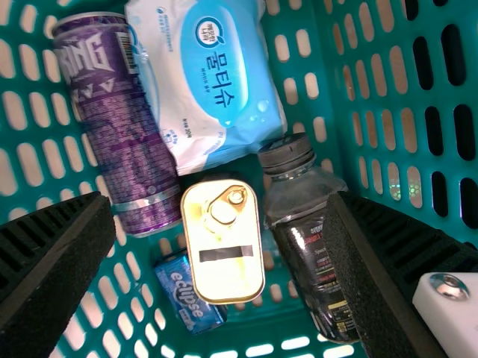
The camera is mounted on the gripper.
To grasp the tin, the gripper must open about 5.7 cm.
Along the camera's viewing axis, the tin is 22.8 cm out.
